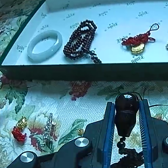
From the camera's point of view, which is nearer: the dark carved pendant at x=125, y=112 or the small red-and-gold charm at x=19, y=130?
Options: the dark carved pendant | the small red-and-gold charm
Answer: the dark carved pendant
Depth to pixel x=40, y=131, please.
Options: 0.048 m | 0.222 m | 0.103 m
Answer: 0.222 m
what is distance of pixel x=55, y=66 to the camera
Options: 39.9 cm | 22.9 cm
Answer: 22.9 cm
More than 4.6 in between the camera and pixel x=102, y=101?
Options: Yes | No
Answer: Yes
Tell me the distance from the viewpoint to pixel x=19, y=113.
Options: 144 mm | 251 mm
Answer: 251 mm
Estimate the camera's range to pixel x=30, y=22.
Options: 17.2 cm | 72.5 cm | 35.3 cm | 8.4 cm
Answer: 35.3 cm
